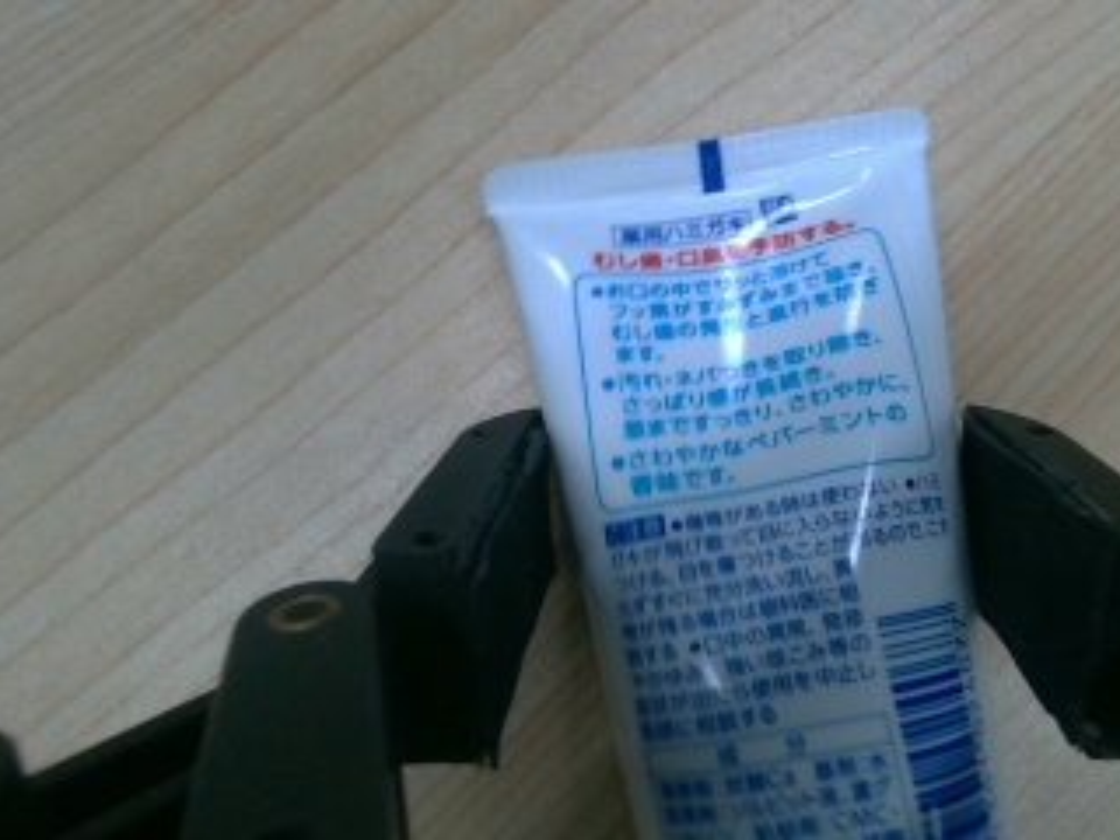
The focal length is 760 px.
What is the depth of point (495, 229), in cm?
10.9
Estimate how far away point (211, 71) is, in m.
0.109
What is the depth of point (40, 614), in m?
0.104
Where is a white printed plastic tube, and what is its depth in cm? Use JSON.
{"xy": [722, 260], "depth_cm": 10.0}
